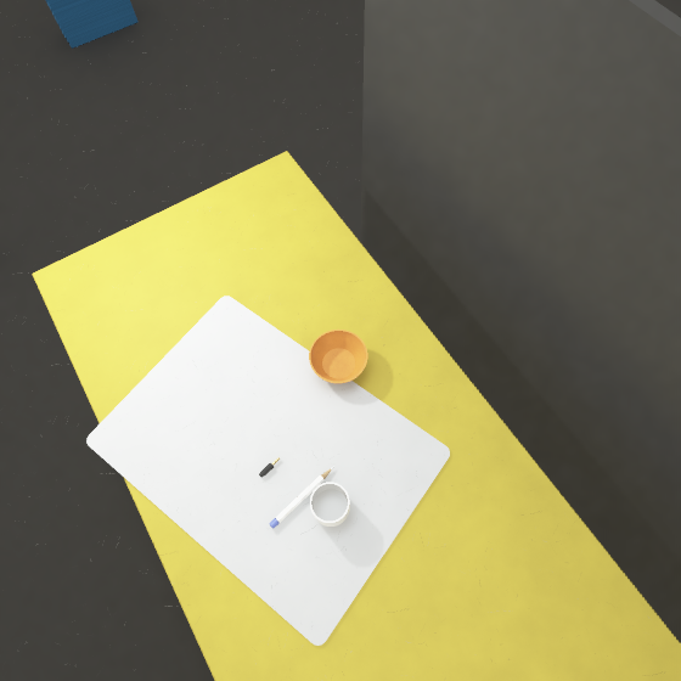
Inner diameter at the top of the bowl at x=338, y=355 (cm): 8.4 centimeters
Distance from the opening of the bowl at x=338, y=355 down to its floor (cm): 3.0 centimeters
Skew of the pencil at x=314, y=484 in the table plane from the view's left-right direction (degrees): 43 deg
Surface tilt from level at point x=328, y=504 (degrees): 0 deg
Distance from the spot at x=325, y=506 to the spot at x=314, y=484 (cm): 3.3 centimeters
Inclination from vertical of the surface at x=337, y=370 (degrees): 89 deg
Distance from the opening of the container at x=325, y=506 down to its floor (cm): 4.0 centimeters
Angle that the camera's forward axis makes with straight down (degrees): 26 deg
